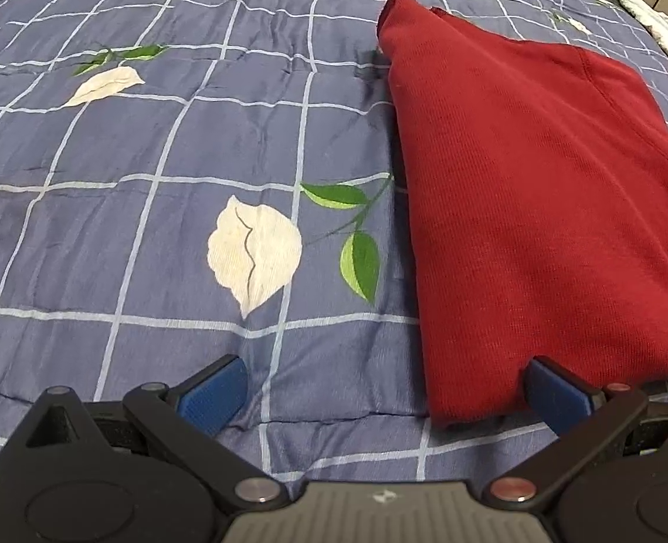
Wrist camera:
How far from the camera would you say the red garment at x=546, y=215 is?
1: 43 millimeters
2: 66 millimeters
3: 103 millimeters
4: 160 millimeters
4
How far back from pixel x=46, y=290 is the bed at x=118, y=157 along the optical axis?
1: 41 millimeters
2: 19 millimeters
1
Checking: how far is pixel x=142, y=402 from my camera right now?
1: 149 millimeters
2: 89 millimeters
3: 32 millimeters
4: 53 millimeters
2
Depth-wise, pixel x=191, y=302 or pixel x=322, y=70: which comes first?
1: pixel x=322, y=70
2: pixel x=191, y=302
2
What's the distance to pixel x=566, y=299 from the camera position?
1: 48 millimeters
2: 84 millimeters
3: 147 millimeters
3
